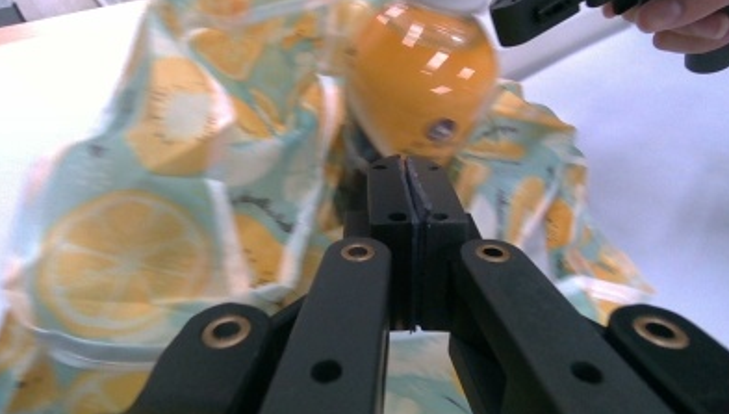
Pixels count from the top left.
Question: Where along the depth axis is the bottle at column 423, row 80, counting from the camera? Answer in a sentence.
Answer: The camera is separated from the bottle at column 423, row 80 by 13.8 centimetres.

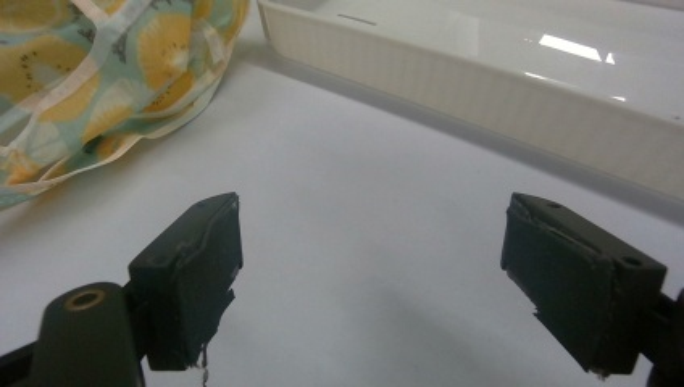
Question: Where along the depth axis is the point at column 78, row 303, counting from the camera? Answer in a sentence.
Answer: The camera is separated from the point at column 78, row 303 by 6.1 centimetres.

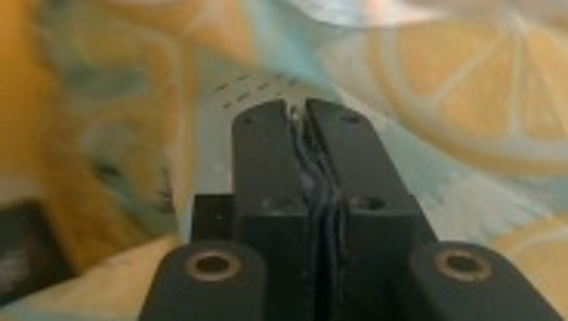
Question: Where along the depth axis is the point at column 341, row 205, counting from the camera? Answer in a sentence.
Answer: The camera is separated from the point at column 341, row 205 by 8.0 centimetres.

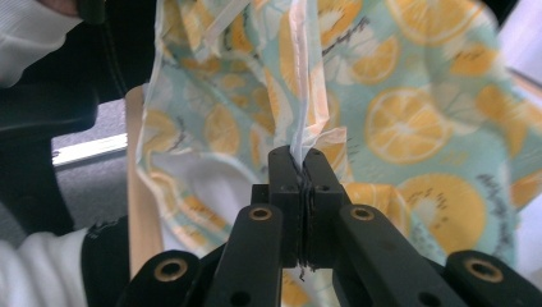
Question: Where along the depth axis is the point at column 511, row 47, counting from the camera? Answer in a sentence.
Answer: The camera is separated from the point at column 511, row 47 by 147.0 centimetres.

